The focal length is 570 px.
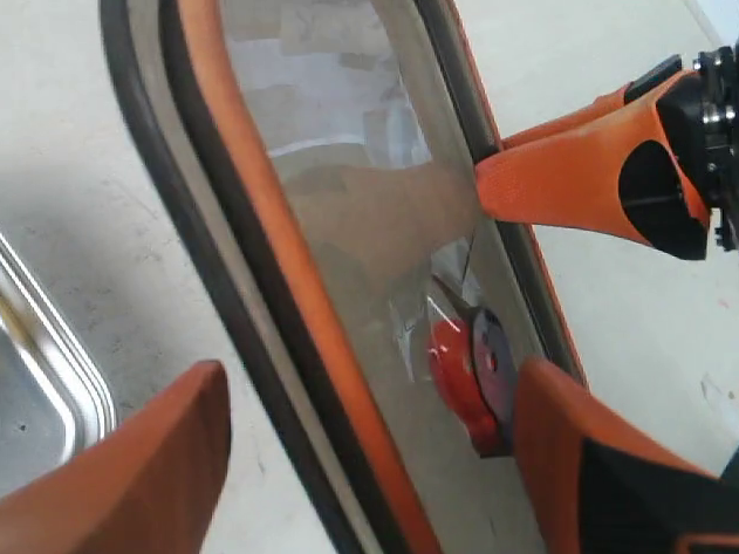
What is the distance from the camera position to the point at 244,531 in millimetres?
290

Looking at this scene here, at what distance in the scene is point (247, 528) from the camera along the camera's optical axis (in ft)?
0.955

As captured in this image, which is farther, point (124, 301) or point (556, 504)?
point (124, 301)

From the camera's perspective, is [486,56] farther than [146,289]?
Yes

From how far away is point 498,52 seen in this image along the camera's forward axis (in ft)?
1.547

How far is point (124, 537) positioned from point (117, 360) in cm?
23.0

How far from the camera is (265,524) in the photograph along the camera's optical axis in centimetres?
29.5

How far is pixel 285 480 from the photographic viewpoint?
305 mm

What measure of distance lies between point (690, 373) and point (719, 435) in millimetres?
53

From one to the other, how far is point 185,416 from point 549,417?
6.1 cm

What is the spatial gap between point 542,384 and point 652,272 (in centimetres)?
43.7

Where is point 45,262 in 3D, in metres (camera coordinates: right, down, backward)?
(-0.157, -0.007, -0.280)

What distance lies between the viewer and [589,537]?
3.43 inches

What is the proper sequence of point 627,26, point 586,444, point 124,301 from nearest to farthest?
point 586,444 → point 124,301 → point 627,26

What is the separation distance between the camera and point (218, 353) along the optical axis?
30.6 cm

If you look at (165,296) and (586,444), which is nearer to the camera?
(586,444)

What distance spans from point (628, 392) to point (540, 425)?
376 mm

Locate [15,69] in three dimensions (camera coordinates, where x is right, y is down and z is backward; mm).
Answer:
(-183, -107, -296)

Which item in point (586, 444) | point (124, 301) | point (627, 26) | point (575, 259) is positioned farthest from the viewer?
point (627, 26)

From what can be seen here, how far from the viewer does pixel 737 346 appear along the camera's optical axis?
51.6 cm

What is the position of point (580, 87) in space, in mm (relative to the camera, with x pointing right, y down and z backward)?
(187, -168, -509)

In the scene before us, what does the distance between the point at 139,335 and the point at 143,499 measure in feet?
0.750

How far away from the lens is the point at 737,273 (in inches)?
21.45
